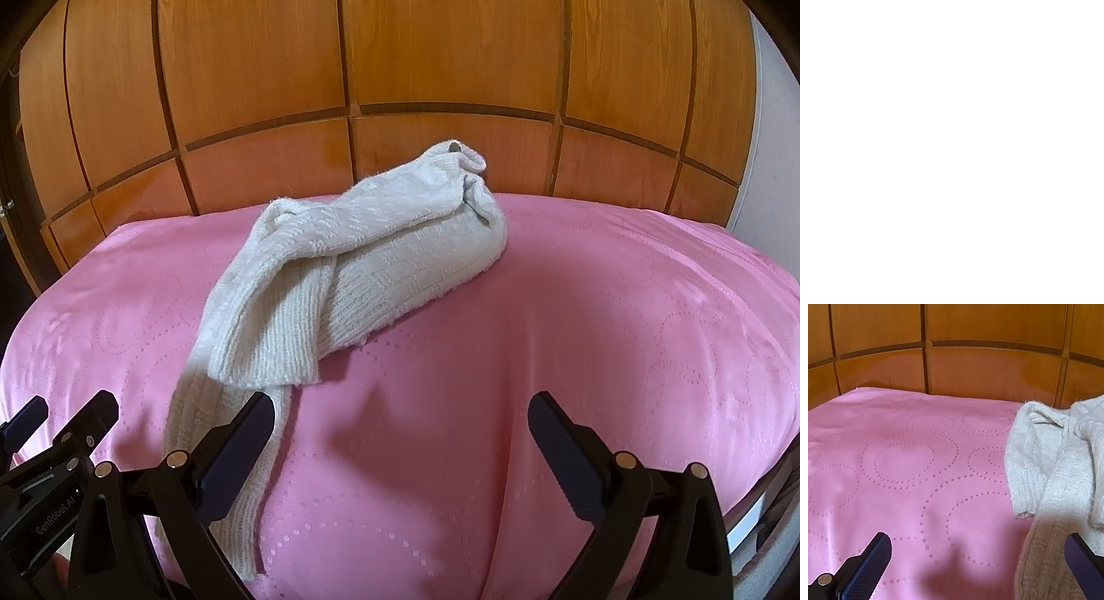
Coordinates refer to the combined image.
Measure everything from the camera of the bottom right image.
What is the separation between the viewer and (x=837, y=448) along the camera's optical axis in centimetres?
33.6

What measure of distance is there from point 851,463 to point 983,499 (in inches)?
8.03

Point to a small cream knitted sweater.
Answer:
(1078, 460)

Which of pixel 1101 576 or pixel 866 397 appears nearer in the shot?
pixel 1101 576

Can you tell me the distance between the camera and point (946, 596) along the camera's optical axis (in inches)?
5.56

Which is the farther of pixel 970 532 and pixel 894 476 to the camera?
pixel 894 476

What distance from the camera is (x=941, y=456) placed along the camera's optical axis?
0.996ft

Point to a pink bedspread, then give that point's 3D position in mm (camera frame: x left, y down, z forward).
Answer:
(875, 470), at (113, 24, 281)

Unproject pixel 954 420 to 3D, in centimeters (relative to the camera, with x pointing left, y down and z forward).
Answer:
(0.2, -6.0, 40.4)

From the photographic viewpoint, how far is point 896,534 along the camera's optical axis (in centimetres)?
19.5

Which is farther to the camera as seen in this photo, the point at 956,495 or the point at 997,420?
the point at 997,420

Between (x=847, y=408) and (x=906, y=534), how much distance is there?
0.434m

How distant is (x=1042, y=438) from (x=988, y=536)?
0.642ft

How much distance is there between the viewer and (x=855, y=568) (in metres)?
0.071

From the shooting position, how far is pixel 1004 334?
447mm

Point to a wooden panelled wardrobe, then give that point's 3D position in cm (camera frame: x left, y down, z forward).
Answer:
(996, 315), at (-8.4, -32.6, 42.1)

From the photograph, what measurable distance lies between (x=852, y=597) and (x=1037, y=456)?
270 mm

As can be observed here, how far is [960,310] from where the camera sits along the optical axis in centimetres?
43.4

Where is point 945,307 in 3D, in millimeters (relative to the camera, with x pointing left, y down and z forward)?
(36, -358, 439)

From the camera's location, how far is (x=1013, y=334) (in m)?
0.439
